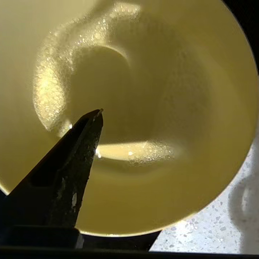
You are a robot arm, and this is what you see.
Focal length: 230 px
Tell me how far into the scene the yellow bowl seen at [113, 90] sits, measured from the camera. about 156 mm
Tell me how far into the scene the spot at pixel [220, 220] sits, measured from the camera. about 196 mm
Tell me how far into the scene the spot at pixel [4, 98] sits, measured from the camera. about 141 mm
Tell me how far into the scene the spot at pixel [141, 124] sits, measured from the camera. about 162 mm
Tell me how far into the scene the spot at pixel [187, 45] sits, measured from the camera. about 142 mm
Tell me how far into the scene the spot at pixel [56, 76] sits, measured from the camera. about 153 mm
